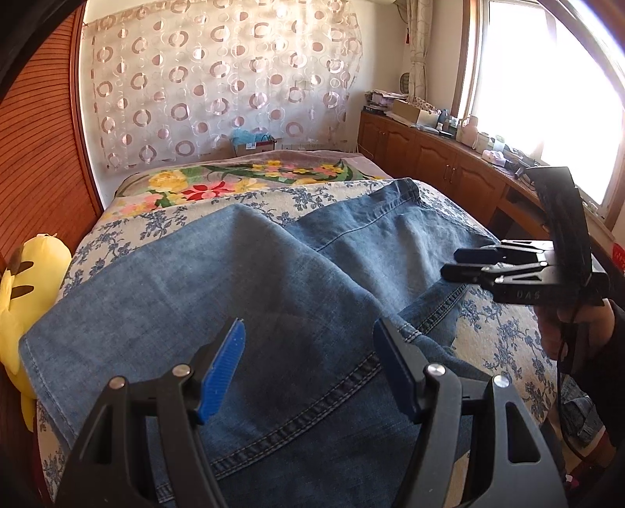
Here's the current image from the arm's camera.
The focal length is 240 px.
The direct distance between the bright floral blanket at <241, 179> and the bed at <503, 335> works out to 111.1 centimeters.
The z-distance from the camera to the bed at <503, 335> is 19.6 centimeters.
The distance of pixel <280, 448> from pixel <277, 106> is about 210.7 centimeters.
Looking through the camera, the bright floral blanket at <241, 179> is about 105.1 centimeters away.
